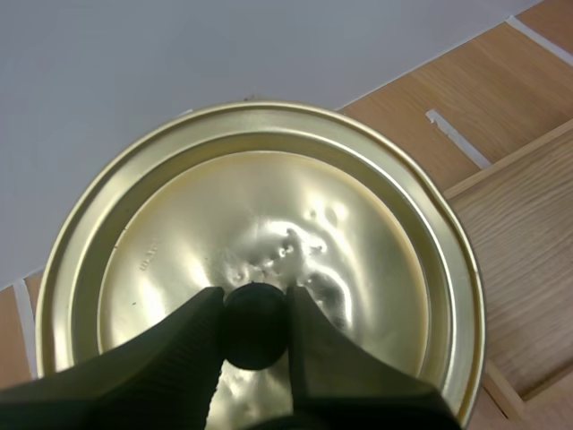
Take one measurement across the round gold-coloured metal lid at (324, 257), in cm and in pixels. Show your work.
Actual span ≈ 16.4 cm
Edge pixels: (65, 226), (478, 276)
Span in the image = √((478 - 65)² + (276 - 226)²) = 416 px
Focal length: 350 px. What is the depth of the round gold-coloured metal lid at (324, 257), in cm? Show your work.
Distance = focal length × actual span / span in the image = 350 × 16.4 / 416 = 13.8 cm
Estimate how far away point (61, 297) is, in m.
0.134
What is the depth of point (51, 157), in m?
0.258
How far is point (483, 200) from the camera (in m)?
0.309
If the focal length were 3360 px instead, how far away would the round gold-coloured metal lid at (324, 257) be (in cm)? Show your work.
Distance = focal length × actual span / span in the image = 3360 × 16.4 / 416 = 132.5 cm
